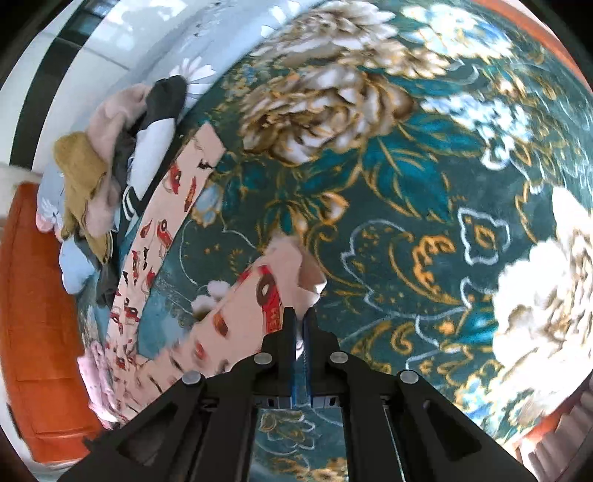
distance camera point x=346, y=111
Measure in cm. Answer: 20.4 cm.
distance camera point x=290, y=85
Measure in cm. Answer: 24.5 cm.
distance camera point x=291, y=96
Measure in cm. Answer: 24.1 cm.
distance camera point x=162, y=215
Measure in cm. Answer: 33.9 cm.
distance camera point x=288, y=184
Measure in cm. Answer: 22.7 cm.
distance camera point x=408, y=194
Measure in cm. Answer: 17.0 cm.
